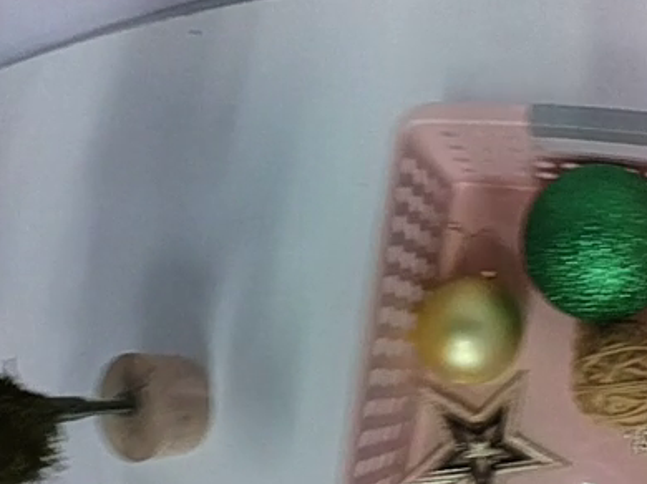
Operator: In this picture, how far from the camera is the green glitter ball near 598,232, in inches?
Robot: 9.3in
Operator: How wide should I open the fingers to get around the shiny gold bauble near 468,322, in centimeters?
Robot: 5.5cm
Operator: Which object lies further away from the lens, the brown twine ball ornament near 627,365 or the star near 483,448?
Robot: the star
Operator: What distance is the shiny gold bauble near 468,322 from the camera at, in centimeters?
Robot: 28.3cm
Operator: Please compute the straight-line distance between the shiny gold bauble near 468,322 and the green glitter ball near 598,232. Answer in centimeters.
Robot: 8.1cm
